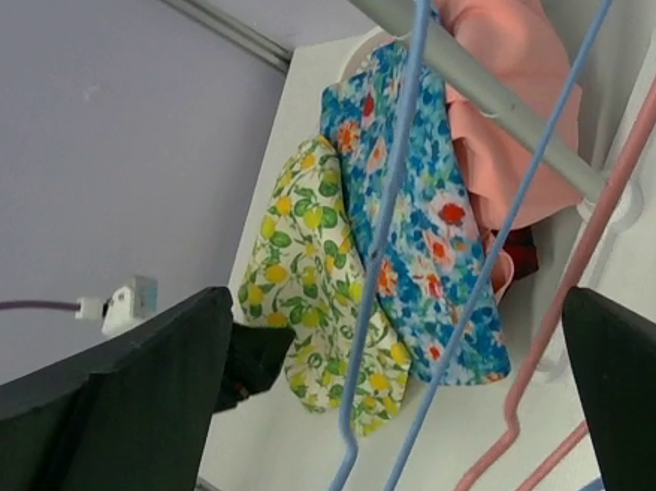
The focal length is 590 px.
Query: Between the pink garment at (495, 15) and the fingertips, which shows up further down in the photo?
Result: the fingertips
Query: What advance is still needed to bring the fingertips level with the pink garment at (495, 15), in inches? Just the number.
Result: 15.5
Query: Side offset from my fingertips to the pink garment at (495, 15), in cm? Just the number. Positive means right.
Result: 8.5
